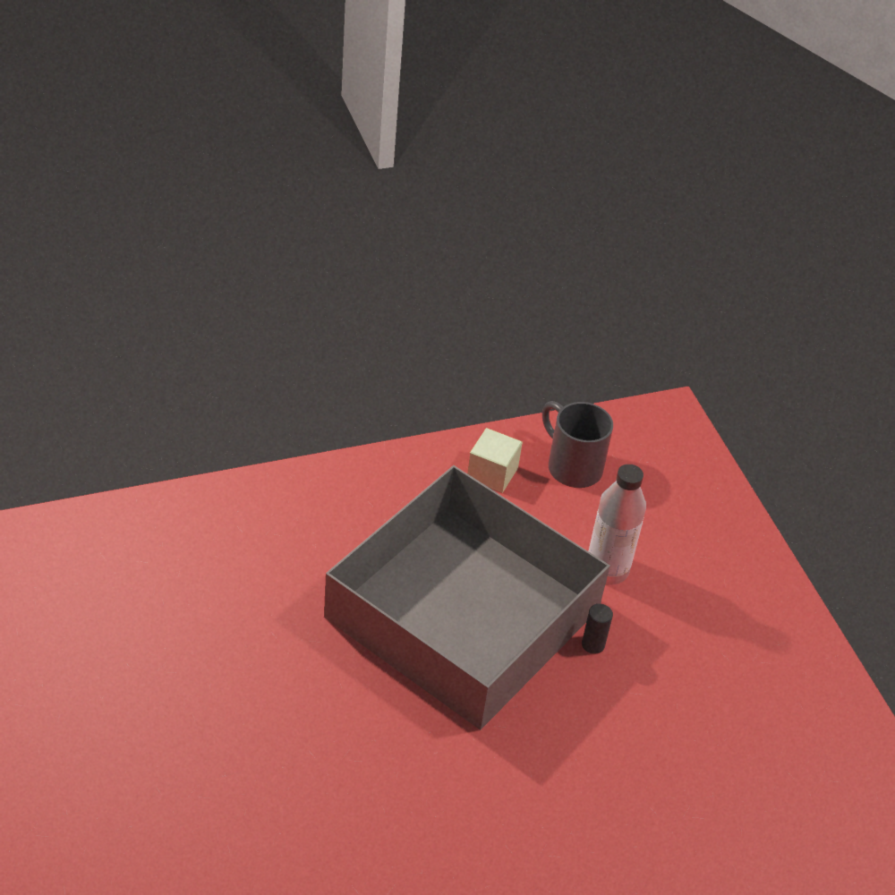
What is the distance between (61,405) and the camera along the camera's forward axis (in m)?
3.06

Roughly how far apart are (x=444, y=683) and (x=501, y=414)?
1464mm

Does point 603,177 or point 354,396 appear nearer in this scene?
point 354,396

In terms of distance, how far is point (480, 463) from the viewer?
1966mm

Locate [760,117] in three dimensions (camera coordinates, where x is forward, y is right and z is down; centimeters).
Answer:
(399.0, 79.9, -84.3)

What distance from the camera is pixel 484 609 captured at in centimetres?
184.7

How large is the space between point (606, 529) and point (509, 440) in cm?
21.1

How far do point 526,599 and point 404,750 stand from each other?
10.25 inches

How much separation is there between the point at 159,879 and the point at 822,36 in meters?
3.30

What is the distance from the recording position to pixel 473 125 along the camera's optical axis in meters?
3.86

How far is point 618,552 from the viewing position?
6.073ft

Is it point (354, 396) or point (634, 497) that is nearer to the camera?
point (634, 497)

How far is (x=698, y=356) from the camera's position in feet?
10.91

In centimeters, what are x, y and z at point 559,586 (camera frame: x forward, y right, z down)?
(188.1, 13.5, 16.8)

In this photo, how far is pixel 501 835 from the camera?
1.64 metres

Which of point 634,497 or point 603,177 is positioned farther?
point 603,177

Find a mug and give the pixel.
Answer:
[578,442]

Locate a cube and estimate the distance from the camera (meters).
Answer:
[494,459], 1.955 meters

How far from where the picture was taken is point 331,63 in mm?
3998
